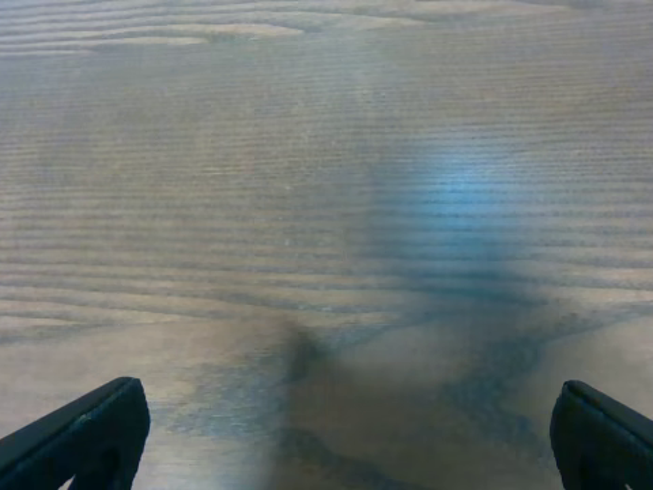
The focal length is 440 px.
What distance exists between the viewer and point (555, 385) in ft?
0.538

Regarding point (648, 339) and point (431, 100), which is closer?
point (648, 339)

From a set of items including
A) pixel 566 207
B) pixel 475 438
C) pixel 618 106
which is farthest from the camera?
pixel 618 106

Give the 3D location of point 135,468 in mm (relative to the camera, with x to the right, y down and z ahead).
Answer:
(-40, 47, 93)

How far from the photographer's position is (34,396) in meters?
0.192

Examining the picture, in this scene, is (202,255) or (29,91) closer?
(202,255)

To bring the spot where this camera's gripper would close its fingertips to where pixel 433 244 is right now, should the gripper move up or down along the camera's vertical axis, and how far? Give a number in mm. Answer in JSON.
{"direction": "up", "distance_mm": 34}

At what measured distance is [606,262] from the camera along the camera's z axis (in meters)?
0.182

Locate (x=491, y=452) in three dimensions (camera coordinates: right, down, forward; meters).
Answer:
(0.060, 0.076, 0.157)

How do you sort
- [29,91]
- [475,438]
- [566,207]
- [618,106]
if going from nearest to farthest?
1. [475,438]
2. [566,207]
3. [618,106]
4. [29,91]

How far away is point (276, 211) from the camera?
0.712 ft

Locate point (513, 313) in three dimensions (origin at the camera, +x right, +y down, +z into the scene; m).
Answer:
(0.077, 0.028, 0.178)

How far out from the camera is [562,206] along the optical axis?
0.646 feet

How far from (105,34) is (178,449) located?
271mm

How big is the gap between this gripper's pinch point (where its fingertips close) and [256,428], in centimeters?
9.2

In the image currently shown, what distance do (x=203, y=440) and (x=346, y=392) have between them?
59 millimetres

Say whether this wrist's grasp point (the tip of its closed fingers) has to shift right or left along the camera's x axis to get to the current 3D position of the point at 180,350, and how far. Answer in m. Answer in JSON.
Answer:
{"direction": "left", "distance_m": 0.066}

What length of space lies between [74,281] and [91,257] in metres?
0.013

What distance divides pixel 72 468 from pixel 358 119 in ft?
0.664

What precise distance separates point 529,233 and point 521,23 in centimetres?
14.0

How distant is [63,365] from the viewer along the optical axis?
19.7 cm

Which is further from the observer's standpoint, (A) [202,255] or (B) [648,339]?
(A) [202,255]

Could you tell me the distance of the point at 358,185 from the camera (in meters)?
0.217

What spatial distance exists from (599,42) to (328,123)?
0.158 meters

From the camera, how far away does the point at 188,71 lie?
0.892 ft

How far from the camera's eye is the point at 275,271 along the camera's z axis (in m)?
0.203

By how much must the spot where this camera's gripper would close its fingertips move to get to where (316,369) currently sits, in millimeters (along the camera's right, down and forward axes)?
(-7, 17, 85)
